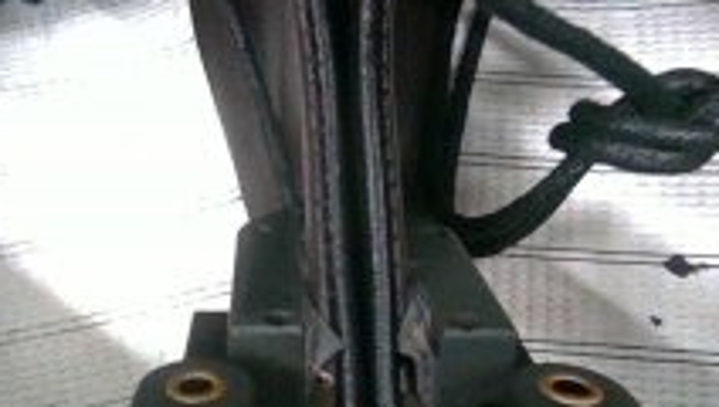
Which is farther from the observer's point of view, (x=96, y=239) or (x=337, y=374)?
(x=96, y=239)

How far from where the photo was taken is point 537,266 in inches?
6.06

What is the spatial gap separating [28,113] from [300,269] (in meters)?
0.09

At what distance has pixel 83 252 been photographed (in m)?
0.14

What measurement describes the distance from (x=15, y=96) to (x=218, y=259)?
5.4cm

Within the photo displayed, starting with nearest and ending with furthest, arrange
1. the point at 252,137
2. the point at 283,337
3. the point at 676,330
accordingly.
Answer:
the point at 283,337 → the point at 252,137 → the point at 676,330

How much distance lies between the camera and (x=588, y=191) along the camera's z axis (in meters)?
0.16

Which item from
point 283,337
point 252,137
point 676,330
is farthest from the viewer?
point 676,330

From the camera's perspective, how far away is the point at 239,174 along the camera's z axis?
0.14 meters

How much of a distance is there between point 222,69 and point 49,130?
0.04m

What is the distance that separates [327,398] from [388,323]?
0.40 inches

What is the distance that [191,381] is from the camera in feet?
0.23

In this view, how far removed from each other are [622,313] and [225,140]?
0.09m

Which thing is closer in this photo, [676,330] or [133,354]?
[133,354]

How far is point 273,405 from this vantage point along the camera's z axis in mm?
77

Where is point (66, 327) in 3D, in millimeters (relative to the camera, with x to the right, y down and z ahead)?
(-56, 24, 135)

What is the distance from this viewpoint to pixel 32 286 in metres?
0.14

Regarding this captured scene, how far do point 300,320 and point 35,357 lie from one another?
80 mm

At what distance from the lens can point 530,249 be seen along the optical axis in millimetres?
155

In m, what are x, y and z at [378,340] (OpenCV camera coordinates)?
(0.002, 0.015, 0.078)

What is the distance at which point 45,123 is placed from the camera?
5.58 inches

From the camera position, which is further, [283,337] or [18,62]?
[18,62]

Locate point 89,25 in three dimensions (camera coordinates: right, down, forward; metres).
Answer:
(-0.054, -0.036, 0.144)
